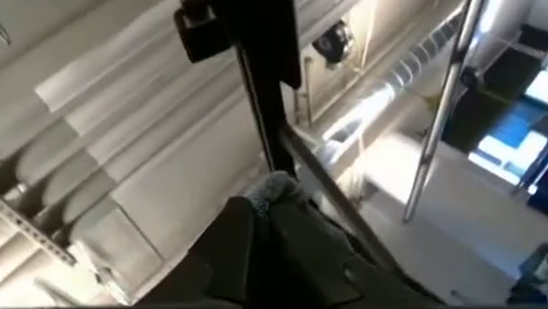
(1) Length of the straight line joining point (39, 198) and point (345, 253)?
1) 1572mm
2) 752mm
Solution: 1
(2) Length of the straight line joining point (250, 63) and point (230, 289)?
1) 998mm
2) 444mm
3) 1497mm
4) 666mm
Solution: 2
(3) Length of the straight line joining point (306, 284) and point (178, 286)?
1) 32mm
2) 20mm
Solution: 2
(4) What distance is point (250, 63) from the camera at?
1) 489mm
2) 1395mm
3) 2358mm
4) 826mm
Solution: 1
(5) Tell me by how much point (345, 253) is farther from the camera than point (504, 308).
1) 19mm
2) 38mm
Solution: 2
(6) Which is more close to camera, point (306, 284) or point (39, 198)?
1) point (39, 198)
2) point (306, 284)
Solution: 2
